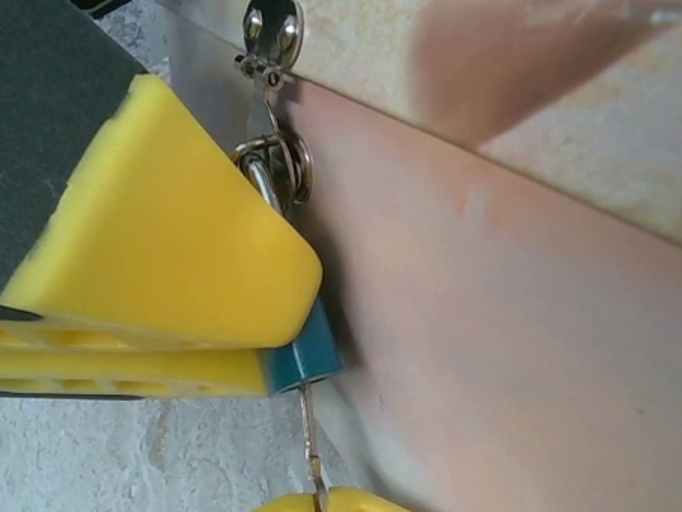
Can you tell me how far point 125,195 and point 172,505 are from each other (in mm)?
176

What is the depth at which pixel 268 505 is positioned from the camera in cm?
8.2

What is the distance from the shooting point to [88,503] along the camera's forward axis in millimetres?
224

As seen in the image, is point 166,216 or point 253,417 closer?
point 166,216

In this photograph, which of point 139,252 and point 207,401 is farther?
point 207,401

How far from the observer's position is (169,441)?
0.23 meters

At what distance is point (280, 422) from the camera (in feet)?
0.73

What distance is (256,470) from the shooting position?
0.689 feet

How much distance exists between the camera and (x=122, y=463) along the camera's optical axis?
0.23 metres

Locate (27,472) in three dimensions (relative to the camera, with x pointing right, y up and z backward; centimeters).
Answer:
(-13.9, -9.5, -24.6)

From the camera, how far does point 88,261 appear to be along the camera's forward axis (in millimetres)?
68

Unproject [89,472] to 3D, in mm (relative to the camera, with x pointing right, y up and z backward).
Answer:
(-105, -90, -235)

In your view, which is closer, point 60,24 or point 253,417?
point 60,24

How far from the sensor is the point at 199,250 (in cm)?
7.9

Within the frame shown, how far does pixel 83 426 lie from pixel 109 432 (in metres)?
0.02

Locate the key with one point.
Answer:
(310, 457)

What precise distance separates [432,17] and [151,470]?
0.686ft

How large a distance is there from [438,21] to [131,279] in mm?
49

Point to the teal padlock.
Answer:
(307, 359)
